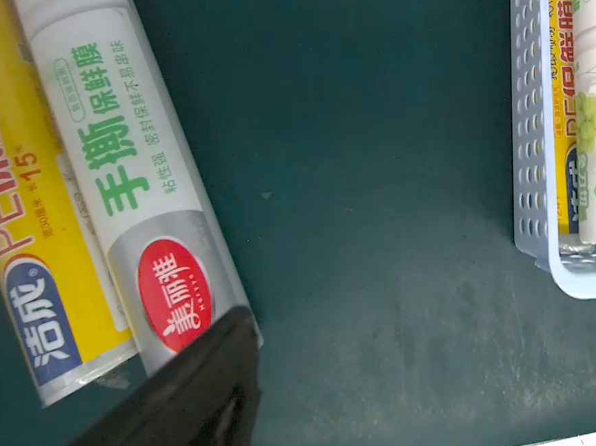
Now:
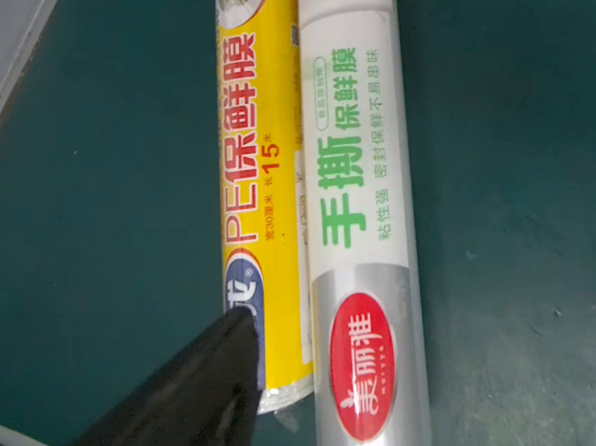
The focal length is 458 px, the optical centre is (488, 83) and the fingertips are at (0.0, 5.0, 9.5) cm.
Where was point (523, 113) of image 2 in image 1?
[284, 68]
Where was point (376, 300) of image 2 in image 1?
[175, 241]
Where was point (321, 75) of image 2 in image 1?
[65, 73]
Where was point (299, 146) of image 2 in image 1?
[59, 150]
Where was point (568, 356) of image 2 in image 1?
[367, 240]
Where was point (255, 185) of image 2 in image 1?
[16, 195]
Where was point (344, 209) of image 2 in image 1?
[122, 178]
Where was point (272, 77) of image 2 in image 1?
[9, 94]
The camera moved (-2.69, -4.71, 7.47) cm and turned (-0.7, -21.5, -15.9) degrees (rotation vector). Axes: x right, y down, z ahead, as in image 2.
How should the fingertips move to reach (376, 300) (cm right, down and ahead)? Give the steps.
In image 1: (175, 241)
Lens distortion: small
Without the rotation = (175, 241) rotated by (0.7, 21.5, 15.9) degrees = (359, 154)
Parallax in y = 154 - 300 = -146 px
Pixels from centre = 154 - 83 = 71 px
Depth = (focal length · move down - pixels from centre · move ahead) / parallax = (458 · (-4.71) - 71 · 7.47) / (-146) = (-2157.18 - 530.37) / (-146) = -2687.55 / (-146) = 18.4 cm
Right of the camera ≈ -4.5 cm
Down from the camera ≈ 8.2 cm
From the fingertips = (right, down, depth) - fingertips = (-4.5, 8.2, 18.4) - (0.0, 5.0, 9.5) = (-4.5, 3.2, 8.9) cm
Between the fingers? no
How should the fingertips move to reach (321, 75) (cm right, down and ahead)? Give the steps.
In image 1: (65, 73)
Lens distortion: small
Without the rotation = (65, 73) rotated by (0.7, 21.5, 15.9) degrees = (323, -1)
Parallax in y = -1 - 75 = -76 px
Pixels from centre = -1 - 83 = -84 px
Depth = (focal length · move down - pixels from centre · move ahead) / parallax = (458 · (-4.71) - (-84) · 7.47) / (-76) = (-2157.18 - (-627.48)) / (-76) = -1529.7 / (-76) = 20.1 cm
Right of the camera = (x - centre x) · depth / focal length = (321 - 488) · 20.1 / 458 = -7.3 cm
Down from the camera = (y - centre y) · depth / focal length = (75 - 83) · 20.1 / 458 = -0.4 cm
From the fingertips = (right, down, depth) - fingertips = (-7.3, -0.4, 20.1) - (0.0, 5.0, 9.5) = (-7.3, -5.4, 10.6) cm
Between the fingers? no
